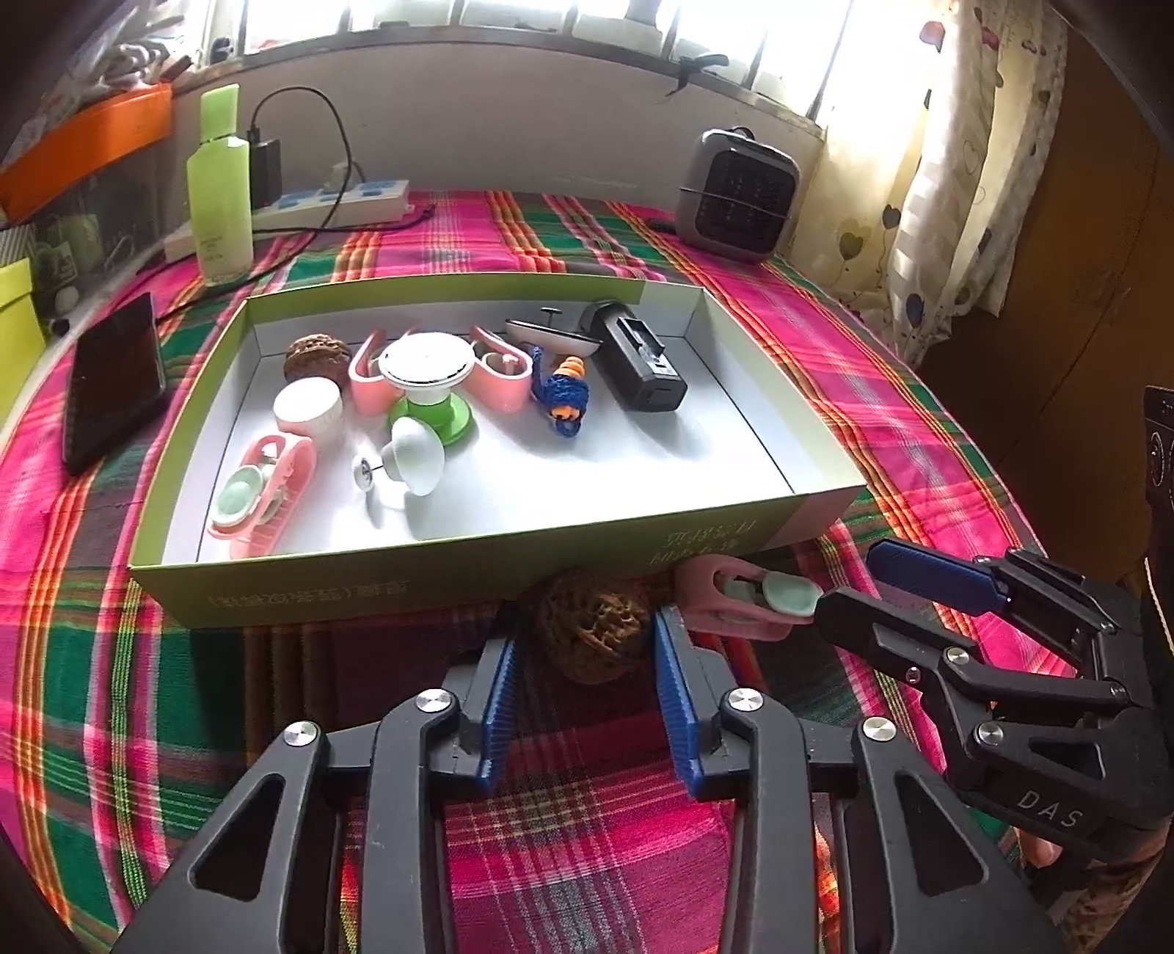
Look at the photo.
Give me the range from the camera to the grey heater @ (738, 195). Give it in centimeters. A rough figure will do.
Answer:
35 centimeters.
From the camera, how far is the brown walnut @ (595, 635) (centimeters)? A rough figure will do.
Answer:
11 centimeters.
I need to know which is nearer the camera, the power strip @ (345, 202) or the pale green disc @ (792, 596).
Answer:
The pale green disc.
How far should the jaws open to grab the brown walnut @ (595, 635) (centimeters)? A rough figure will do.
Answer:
3 centimeters.
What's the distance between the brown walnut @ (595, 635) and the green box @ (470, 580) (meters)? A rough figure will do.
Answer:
0.04 meters.
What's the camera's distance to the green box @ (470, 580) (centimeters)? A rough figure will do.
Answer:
12 centimeters.
